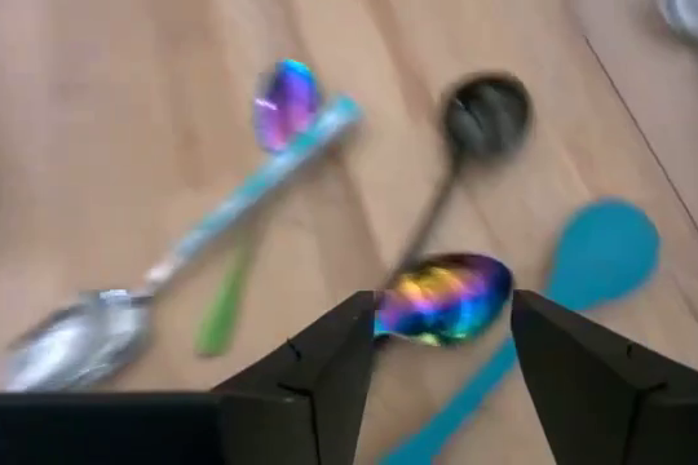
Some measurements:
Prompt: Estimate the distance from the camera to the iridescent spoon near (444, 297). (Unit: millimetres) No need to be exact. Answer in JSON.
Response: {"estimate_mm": 170}

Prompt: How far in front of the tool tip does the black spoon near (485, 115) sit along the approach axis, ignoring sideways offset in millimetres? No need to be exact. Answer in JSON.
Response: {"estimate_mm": 109}

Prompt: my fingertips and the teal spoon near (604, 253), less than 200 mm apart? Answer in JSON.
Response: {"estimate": true}

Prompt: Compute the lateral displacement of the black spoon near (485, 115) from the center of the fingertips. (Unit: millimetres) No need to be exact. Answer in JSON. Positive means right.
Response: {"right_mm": 29}

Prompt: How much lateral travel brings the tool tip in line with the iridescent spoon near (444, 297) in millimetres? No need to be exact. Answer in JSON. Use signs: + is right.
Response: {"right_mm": 7}

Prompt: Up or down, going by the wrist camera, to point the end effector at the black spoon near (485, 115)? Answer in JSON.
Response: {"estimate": "up"}

